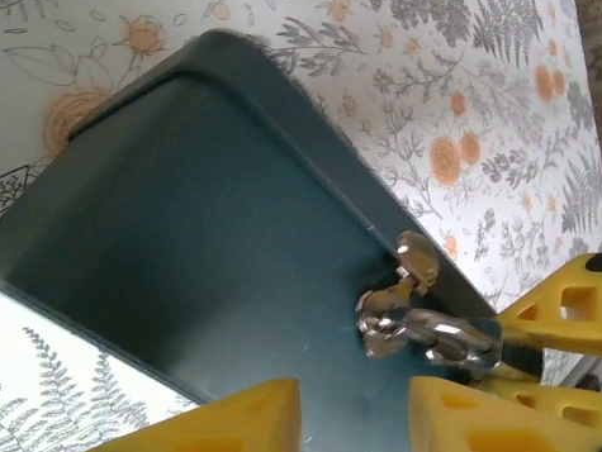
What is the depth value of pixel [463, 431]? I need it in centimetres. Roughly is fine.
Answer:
~7 centimetres
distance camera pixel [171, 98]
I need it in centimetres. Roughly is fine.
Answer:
~11 centimetres
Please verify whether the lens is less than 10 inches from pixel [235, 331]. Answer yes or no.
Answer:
yes
